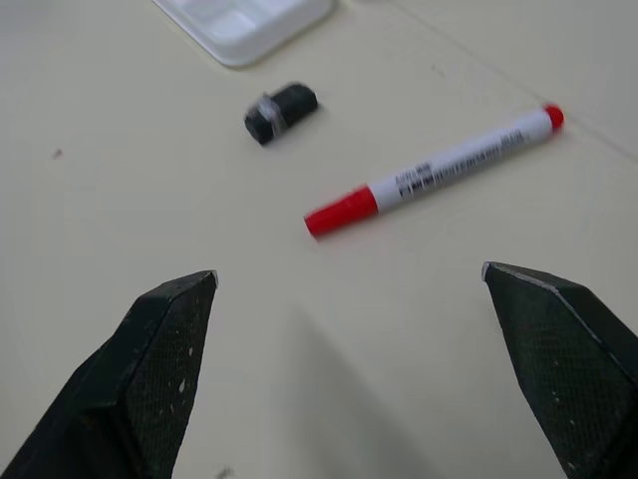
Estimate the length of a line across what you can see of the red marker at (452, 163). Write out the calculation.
True size ≈ 13.3 cm
Edge pixels: (308, 227), (562, 115)
Size in pixels = √((562 - 308)² + (227 - 115)²) = 278 px
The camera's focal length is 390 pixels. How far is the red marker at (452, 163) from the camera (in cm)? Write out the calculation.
Depth = focal length · true size / size in pixels = 390 · 13.3 / 278 = 18.7 cm
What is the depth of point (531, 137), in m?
0.184
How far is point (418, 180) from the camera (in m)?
0.177
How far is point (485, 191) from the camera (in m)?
0.188
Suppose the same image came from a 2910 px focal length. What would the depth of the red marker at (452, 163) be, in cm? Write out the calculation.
Depth = focal length · true size / size in pixels = 2910 · 13.3 / 278 = 139.2 cm
